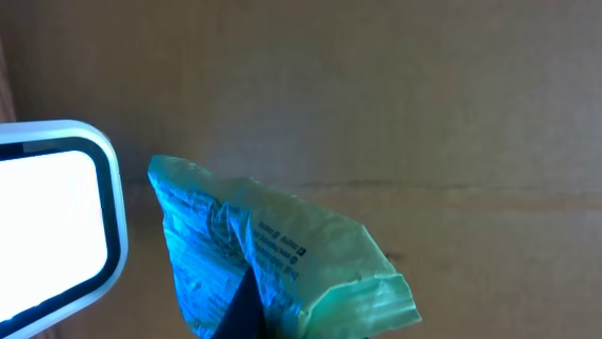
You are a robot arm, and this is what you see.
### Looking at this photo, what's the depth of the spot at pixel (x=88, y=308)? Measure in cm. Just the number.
24.0

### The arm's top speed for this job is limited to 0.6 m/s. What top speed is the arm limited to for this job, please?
0.6 m/s

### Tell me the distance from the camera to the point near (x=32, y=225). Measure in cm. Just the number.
13.5

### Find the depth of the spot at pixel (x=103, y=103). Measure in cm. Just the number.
21.3

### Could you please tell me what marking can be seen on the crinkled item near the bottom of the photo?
It has a few short lines of small dark printed text.

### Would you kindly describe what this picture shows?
A crinkled, shiny blue-green packet is in front of a plain brown surface, with a bright white rounded panel with a dark border at the left edge.

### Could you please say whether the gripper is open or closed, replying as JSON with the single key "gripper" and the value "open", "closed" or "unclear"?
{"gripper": "unclear"}

